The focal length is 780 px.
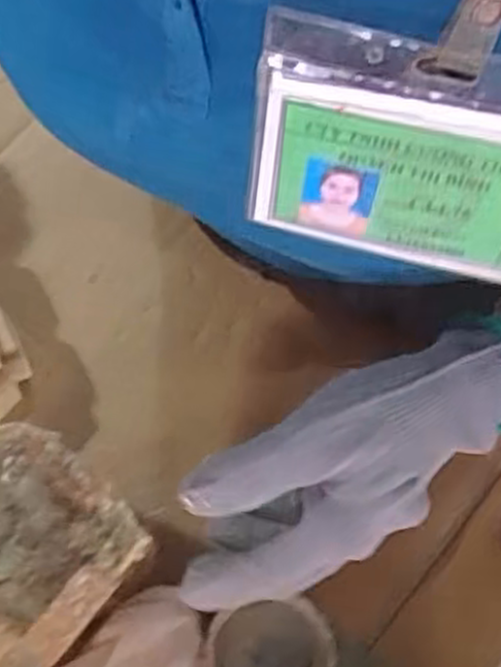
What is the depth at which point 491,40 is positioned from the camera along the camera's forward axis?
0.688ft

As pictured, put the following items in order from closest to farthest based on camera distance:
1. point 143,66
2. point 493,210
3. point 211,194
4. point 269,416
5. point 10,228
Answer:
point 493,210, point 143,66, point 211,194, point 269,416, point 10,228

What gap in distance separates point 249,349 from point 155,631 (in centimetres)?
23.8

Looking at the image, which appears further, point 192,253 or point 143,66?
point 192,253

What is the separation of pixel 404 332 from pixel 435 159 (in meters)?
0.295

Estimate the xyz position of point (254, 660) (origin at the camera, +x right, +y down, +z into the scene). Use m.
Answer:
(0.003, 0.226, 0.513)

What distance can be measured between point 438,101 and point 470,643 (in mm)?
434

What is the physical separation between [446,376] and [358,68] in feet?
0.403

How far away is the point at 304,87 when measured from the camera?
23.4 cm

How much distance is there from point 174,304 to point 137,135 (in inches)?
12.74

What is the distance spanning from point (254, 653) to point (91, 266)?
32.6cm

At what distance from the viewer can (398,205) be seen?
0.858 ft

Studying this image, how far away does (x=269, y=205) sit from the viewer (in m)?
0.277

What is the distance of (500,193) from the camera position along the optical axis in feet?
0.813

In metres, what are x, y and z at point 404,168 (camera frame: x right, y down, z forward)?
(0.046, -0.049, 0.249)

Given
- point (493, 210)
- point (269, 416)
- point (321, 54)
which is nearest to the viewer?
point (321, 54)

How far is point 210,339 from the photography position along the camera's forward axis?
61.7cm

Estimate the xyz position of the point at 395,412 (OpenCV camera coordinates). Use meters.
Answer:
(0.054, 0.030, 0.293)

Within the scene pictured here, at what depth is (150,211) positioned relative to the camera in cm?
65.6

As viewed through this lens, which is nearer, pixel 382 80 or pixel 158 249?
pixel 382 80

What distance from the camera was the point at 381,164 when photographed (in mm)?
249

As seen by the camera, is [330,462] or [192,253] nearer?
[330,462]

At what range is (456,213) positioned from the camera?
0.847 ft
